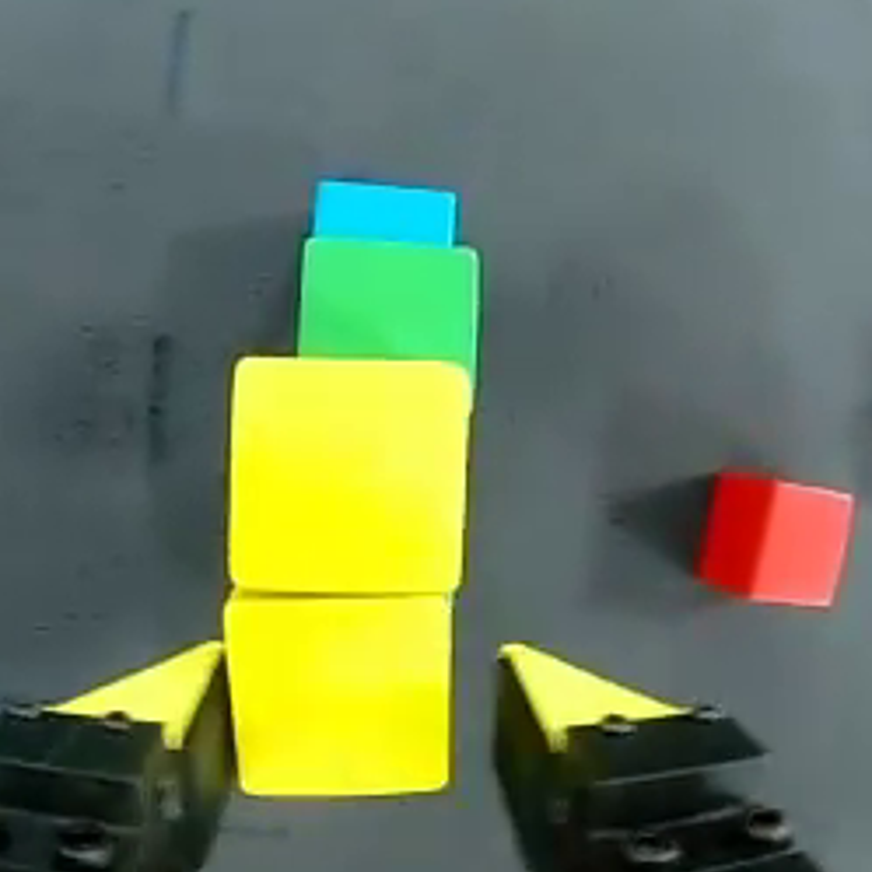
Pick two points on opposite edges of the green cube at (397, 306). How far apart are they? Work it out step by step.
Real size ≈ 3.0 cm
Opposite edges: (303, 300), (478, 312)
Size in pixels = √((478 - 303)² + (312 - 300)²) = 175 px
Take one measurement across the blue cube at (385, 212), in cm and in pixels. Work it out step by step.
Real size ≈ 2.9 cm
Opposite edges: (317, 207), (453, 218)
Size in pixels = √((453 - 317)² + (218 - 207)²) = 136 px
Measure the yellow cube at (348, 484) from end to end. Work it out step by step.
Real size ≈ 3.1 cm
Opposite edges: (348, 358), (348, 593)
Size in pixels = 593 - 358 = 235 px
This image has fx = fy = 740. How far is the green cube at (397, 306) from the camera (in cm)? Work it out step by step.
Depth = focal length · real size / size in pixels = 740 · 3.0 / 175 = 12.7 cm
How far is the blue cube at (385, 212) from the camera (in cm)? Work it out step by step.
Depth = focal length · real size / size in pixels = 740 · 2.9 / 136 = 15.8 cm
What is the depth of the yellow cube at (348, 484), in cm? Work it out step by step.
Depth = focal length · real size / size in pixels = 740 · 3.1 / 235 = 9.8 cm
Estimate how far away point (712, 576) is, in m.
0.18
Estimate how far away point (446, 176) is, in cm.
18.5
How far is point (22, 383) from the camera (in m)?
0.18
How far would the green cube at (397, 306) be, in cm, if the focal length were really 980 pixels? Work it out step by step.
Depth = focal length · real size / size in pixels = 980 · 3.0 / 175 = 16.8 cm
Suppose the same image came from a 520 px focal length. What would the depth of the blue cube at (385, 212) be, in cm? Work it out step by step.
Depth = focal length · real size / size in pixels = 520 · 2.9 / 136 = 11.1 cm
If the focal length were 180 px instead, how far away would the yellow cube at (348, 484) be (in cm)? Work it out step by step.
Depth = focal length · real size / size in pixels = 180 · 3.1 / 235 = 2.4 cm
